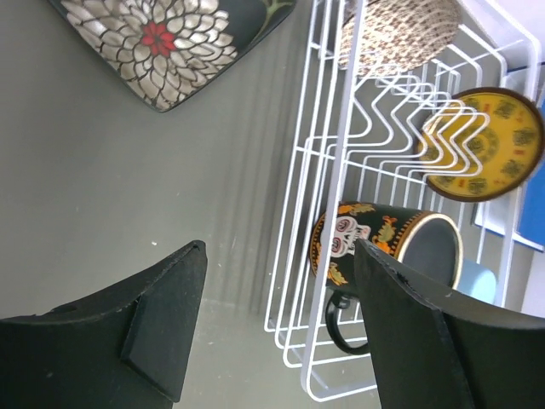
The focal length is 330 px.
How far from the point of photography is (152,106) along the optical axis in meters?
0.275

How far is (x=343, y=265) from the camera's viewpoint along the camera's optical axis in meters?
0.316

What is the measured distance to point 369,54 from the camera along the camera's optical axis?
1.156 ft

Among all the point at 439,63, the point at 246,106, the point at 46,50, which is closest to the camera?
the point at 46,50

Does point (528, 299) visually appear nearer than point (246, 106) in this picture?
No

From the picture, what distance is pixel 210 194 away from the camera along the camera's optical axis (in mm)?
323

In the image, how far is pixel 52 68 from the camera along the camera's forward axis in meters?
0.250

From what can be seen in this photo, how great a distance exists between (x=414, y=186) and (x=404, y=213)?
200mm

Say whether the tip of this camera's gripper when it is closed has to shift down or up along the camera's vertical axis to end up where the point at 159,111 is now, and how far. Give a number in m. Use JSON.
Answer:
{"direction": "up", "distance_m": 0.097}

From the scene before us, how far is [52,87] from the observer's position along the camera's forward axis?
0.251 meters

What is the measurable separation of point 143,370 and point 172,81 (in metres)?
0.252

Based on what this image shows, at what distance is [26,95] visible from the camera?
24.3 centimetres

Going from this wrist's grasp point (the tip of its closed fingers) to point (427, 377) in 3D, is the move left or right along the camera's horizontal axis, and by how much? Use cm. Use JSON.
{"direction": "right", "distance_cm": 3.3}

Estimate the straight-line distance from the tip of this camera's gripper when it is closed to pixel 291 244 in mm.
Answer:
227

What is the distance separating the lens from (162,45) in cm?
27.9

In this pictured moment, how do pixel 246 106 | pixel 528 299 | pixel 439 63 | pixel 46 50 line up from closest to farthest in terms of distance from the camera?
pixel 46 50
pixel 246 106
pixel 439 63
pixel 528 299

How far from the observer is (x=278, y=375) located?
38.4 cm

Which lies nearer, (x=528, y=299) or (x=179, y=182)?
(x=179, y=182)

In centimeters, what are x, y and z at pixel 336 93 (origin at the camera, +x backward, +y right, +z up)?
(-38.9, 7.0, 13.1)

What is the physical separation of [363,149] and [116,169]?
28.5 cm

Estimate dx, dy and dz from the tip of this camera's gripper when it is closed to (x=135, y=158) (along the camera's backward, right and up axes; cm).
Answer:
(-13.7, -12.3, 6.0)

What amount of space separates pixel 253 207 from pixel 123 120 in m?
0.146

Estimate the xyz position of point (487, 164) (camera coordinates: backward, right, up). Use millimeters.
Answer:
(-422, 270, 51)

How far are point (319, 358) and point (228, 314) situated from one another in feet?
0.484

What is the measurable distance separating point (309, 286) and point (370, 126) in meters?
0.208

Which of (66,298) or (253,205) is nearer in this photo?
(66,298)

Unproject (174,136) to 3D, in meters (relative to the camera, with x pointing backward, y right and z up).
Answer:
(-0.301, -0.093, 0.062)
